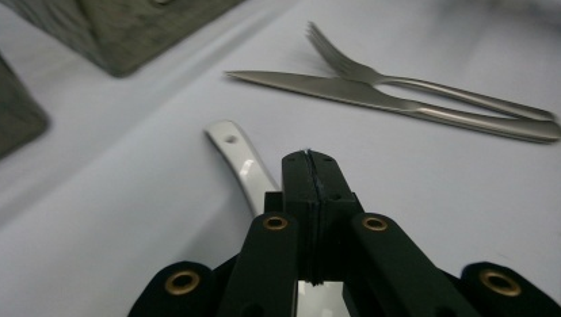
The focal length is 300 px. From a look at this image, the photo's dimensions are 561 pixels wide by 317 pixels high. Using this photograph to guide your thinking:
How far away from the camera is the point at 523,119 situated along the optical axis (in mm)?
202

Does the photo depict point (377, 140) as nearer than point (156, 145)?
No

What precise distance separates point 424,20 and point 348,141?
16.7 cm

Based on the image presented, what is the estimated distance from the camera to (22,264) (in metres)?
0.121

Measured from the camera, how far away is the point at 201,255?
134mm

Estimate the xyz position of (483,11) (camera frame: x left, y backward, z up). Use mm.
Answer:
(-199, -285, 144)

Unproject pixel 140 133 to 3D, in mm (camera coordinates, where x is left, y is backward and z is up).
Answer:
(77, -162, 14)

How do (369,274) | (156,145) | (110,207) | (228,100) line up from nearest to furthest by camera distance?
(369,274) < (110,207) < (156,145) < (228,100)

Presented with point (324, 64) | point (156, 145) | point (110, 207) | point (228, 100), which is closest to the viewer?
point (110, 207)

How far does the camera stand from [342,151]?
175mm

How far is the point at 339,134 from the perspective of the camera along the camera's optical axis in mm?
181

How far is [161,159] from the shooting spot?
0.511 feet

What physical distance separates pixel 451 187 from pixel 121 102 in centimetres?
20.1

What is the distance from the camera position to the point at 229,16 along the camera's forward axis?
0.226 metres

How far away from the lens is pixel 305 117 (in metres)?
0.184

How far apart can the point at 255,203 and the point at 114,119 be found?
0.096 m

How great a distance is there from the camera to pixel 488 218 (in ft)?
0.542

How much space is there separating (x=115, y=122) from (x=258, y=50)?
106mm

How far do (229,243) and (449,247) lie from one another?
11.3 cm

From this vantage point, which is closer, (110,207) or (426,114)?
(110,207)

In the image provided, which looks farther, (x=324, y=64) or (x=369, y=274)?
(x=324, y=64)

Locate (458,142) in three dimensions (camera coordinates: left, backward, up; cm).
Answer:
(-11.7, -19.1, 1.0)
